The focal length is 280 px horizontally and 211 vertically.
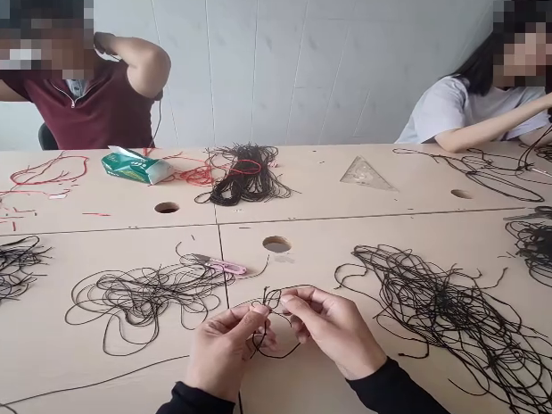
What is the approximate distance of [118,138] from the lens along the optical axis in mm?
956

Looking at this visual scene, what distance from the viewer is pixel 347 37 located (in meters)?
1.625

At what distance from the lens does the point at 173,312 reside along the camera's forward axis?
13.89 inches

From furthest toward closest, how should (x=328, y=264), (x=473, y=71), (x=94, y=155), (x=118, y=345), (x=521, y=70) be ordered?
(x=473, y=71) → (x=521, y=70) → (x=94, y=155) → (x=328, y=264) → (x=118, y=345)

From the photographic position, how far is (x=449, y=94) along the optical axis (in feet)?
3.364

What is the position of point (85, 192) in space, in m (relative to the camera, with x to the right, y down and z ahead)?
(-0.448, -0.044, 0.628)

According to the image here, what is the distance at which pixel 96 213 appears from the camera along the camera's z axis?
558 mm

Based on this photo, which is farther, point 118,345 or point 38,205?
point 38,205

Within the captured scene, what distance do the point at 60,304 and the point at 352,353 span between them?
0.383 m

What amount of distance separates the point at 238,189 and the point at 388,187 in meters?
0.381

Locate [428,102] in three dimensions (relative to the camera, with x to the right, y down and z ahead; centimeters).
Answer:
(51.3, -46.4, 108.0)

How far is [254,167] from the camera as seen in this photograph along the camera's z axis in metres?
0.801

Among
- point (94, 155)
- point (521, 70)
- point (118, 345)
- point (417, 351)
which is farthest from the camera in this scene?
point (521, 70)

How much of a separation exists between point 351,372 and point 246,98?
1907mm

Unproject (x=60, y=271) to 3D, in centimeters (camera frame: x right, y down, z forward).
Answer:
(-33.9, 13.4, 40.0)

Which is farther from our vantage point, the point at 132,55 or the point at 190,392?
the point at 132,55

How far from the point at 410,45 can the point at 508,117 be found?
111.5 centimetres

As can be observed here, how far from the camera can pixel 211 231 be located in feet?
1.728

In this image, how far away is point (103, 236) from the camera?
1.610 feet

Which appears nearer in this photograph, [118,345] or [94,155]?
[118,345]

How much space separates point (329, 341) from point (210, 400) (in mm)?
129

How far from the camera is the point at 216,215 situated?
0.575 meters

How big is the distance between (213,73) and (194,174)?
4.190 feet
